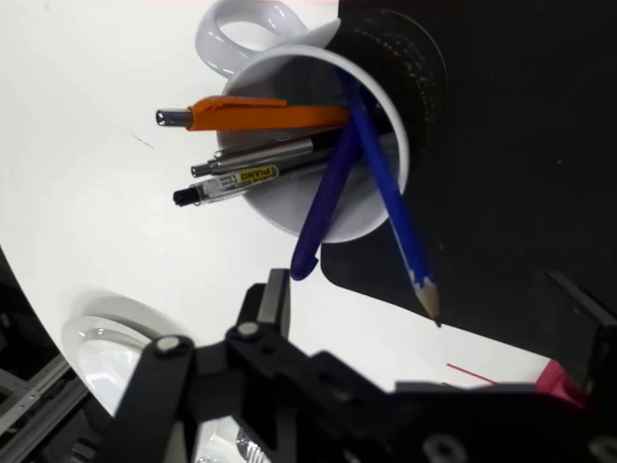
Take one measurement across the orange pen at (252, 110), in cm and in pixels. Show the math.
Actual size: about 1.4 cm
Edge pixels: (252, 98), (252, 130)
Size in the image = 130 - 98 = 32 px
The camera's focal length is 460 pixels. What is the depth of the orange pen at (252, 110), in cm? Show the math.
Depth = focal length * actual size / size in the image = 460 * 1.4 / 32 = 20.1 cm
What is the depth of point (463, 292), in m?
0.33
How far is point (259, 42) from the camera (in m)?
0.29
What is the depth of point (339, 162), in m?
0.22
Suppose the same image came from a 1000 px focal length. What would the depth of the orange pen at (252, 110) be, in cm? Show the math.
Depth = focal length * actual size / size in the image = 1000 * 1.4 / 32 = 43.8 cm
